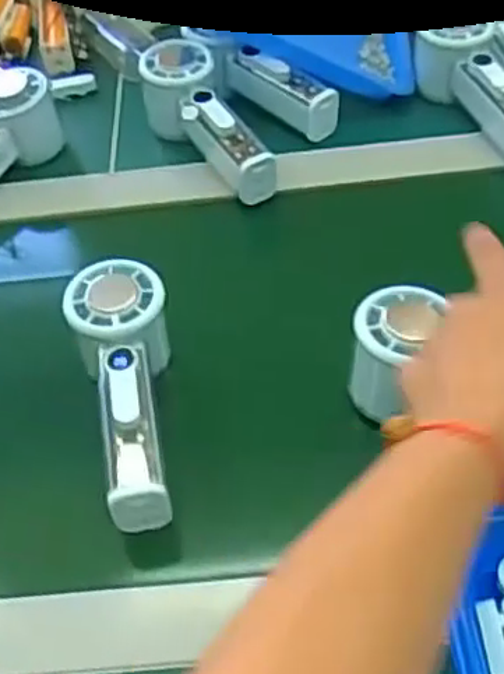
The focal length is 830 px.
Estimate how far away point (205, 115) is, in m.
0.62
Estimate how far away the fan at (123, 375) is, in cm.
47.1
